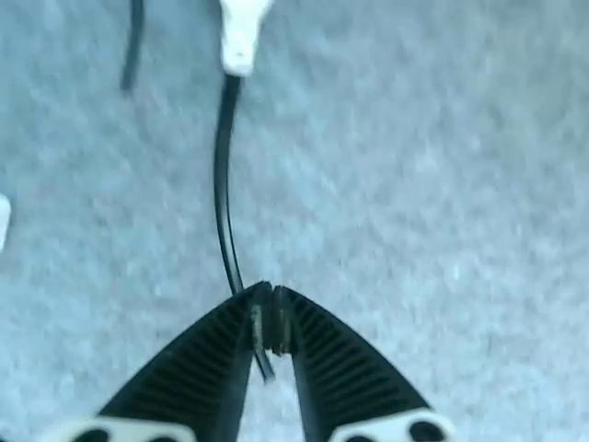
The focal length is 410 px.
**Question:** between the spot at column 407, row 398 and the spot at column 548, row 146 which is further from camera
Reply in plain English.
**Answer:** The spot at column 548, row 146, it's more distant.

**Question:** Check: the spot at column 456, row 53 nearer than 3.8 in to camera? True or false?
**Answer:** false

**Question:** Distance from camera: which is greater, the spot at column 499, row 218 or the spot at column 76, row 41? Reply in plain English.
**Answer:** The spot at column 499, row 218 is the farther one.

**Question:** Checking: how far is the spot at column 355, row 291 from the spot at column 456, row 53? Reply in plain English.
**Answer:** About 4.0 in.

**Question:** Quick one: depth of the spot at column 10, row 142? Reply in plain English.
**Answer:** I'd estimate 6.0 in.

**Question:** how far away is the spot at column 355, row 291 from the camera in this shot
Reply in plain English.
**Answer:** Roughly 7.1 in from the viewpoint.

